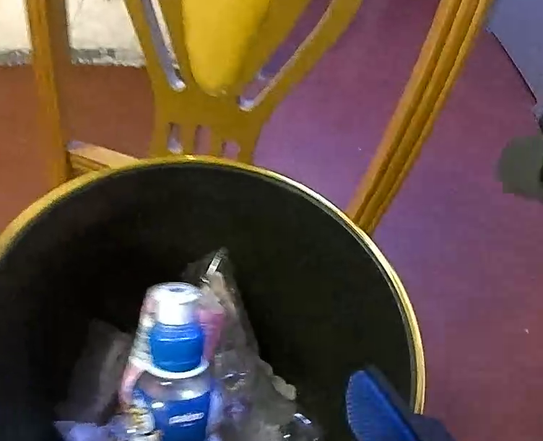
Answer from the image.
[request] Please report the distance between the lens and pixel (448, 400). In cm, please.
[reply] 91.2 cm.
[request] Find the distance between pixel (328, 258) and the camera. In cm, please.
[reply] 28.7 cm.
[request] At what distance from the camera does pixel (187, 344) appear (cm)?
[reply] 21.8 cm.
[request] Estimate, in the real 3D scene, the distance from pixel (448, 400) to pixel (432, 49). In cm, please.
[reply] 84.8 cm.
